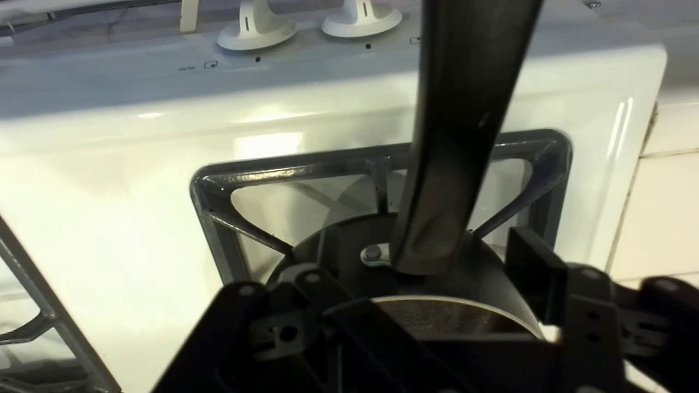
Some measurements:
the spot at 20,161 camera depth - 268 mm
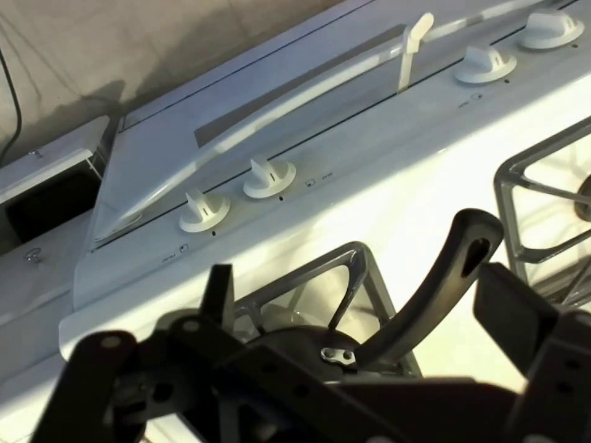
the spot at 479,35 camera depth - 532 mm
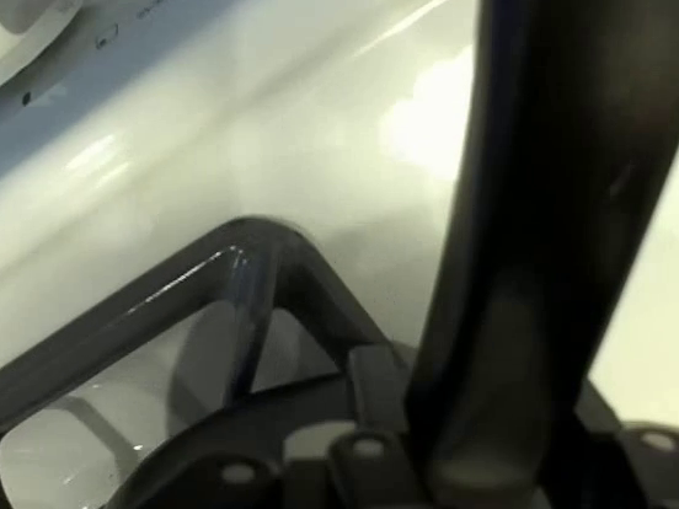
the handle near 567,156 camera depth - 109 mm
